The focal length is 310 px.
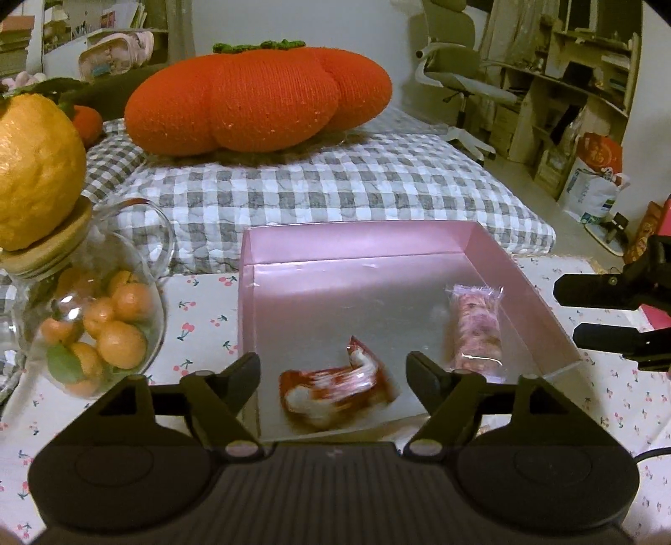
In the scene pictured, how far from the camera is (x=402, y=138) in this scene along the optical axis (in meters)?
0.45

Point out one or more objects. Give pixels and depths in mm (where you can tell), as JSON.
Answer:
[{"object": "orange pumpkin cushion", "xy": [251, 100], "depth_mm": 246}, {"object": "checked quilt", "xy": [314, 188], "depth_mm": 306}, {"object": "pink snack bar", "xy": [478, 327], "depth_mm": 228}, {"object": "large yellow citrus", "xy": [33, 167]}, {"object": "shallow pink box", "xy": [356, 237], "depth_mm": 307}, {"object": "red-and-white snack", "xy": [335, 392], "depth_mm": 181}]

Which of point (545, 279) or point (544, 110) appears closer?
point (545, 279)

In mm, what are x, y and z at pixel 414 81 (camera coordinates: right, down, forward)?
(560, -1383, 1751)

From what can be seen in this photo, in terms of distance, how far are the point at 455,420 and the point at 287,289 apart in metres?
0.23

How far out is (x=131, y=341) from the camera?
0.639 feet

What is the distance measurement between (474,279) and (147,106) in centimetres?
39.4

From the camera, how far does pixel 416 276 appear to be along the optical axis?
1.013 feet

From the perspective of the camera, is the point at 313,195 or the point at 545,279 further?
the point at 545,279

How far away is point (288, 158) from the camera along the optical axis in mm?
335

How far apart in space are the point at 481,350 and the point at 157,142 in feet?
1.19

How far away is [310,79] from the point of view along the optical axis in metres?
0.26

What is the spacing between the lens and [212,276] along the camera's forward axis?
0.942 feet

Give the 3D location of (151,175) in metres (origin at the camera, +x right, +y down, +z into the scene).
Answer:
(-0.204, -0.123, 0.294)

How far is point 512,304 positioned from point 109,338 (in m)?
0.35

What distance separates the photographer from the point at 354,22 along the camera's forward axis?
4.746 ft

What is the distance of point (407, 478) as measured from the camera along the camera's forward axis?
0.05m

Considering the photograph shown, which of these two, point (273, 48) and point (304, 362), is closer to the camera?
point (304, 362)
